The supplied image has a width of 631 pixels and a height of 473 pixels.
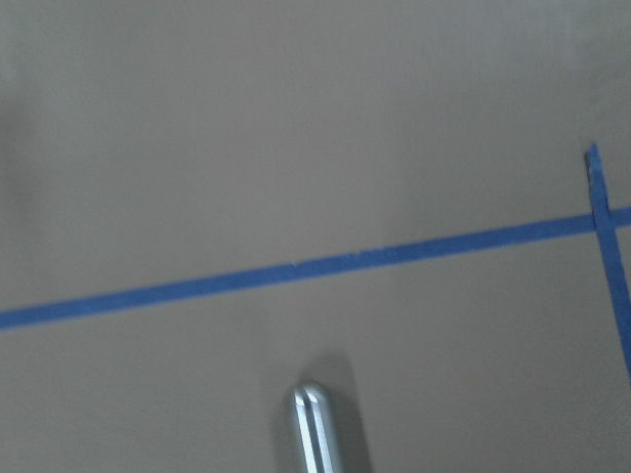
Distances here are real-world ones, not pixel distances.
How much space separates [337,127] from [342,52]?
0.141 feet

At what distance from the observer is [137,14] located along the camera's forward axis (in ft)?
0.893

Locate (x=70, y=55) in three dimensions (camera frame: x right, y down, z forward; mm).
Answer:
(-140, -103, 271)

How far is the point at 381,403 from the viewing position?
0.253m

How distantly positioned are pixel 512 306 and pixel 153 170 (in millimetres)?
210

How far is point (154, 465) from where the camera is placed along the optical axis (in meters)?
0.252

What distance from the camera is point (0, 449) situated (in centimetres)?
25.4

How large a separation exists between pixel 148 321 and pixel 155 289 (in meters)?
0.018

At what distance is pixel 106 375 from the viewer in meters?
0.257

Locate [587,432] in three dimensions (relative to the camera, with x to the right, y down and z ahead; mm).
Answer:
(143, 103, 249)

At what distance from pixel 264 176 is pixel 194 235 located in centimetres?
5.1

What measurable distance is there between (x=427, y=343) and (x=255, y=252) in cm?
10.5

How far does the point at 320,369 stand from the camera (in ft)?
0.836

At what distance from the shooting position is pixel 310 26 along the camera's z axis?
270mm

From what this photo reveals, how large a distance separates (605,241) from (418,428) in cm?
14.2

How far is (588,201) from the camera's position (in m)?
0.259

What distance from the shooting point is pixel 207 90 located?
0.268 meters

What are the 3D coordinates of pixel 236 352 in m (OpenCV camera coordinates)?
(-0.043, 0.063, 0.256)
